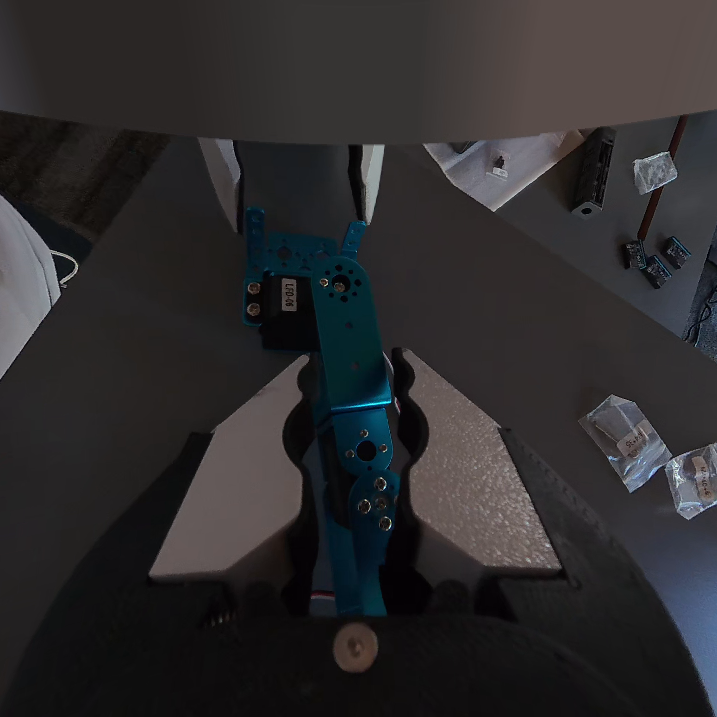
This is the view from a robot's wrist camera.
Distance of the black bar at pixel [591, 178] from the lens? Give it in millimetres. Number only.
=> 711
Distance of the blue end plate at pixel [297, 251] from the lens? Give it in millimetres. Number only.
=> 202
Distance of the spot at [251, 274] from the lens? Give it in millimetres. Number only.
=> 194
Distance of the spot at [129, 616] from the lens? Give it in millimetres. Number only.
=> 55
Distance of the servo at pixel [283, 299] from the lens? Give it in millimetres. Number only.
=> 158
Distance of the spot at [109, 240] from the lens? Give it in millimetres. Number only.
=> 196
